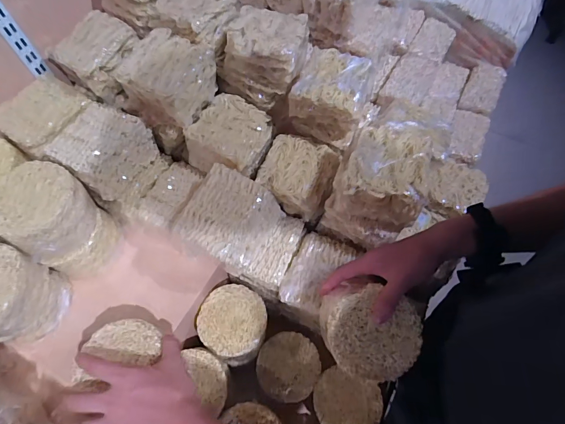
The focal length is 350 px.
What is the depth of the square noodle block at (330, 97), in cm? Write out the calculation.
Endpoints: (345, 53), (314, 137)
True size ≈ 15.2 cm
Apparent size = √((345 − 314)² + (137 − 53)²) = 90 px
Depth = focal length × true size ÷ apparent size = 350 × 15.2 ÷ 90 = 59.1 cm
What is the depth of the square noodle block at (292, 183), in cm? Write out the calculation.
Endpoints: (320, 143), (290, 215)
True size ≈ 13.2 cm
Apparent size = √((320 − 290)² + (215 − 143)²) = 78 px
Depth = focal length × true size ÷ apparent size = 350 × 13.2 ÷ 78 = 59.2 cm
